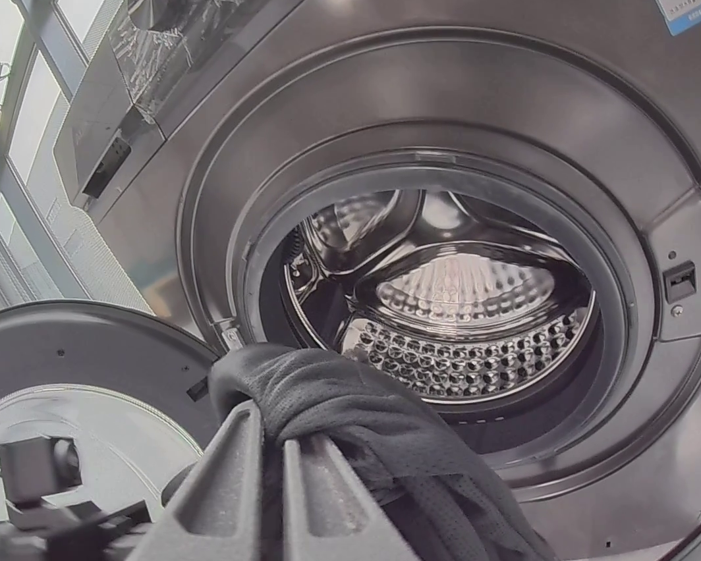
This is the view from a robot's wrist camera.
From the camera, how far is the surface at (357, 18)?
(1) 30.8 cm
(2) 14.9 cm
(2) 14.9 cm
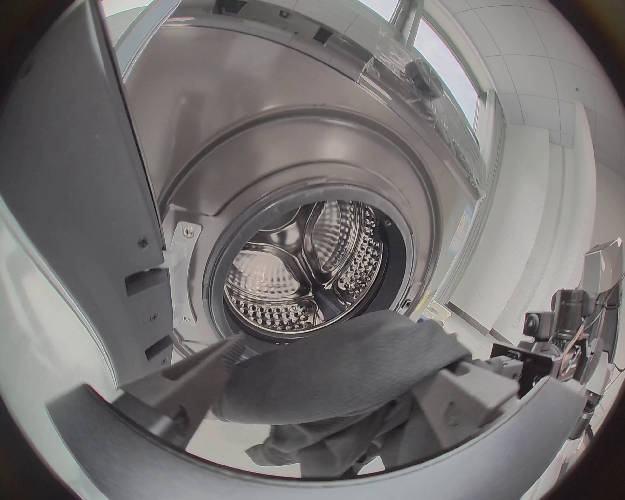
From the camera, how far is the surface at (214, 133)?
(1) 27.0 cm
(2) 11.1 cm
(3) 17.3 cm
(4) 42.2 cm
(2) 11.1 cm
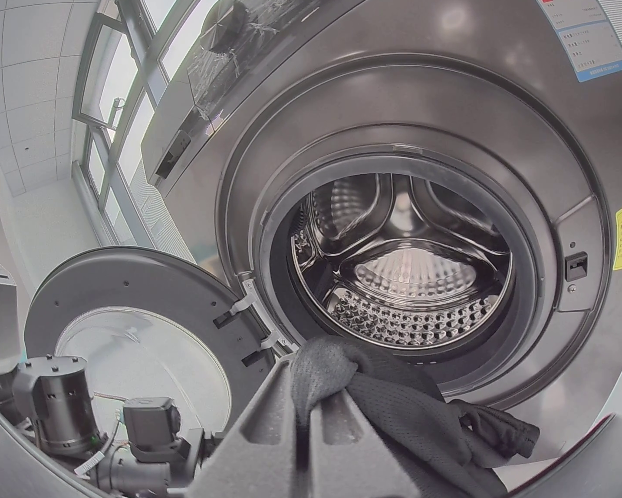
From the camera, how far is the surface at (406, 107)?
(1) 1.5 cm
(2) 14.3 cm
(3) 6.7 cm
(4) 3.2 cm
(2) 14.3 cm
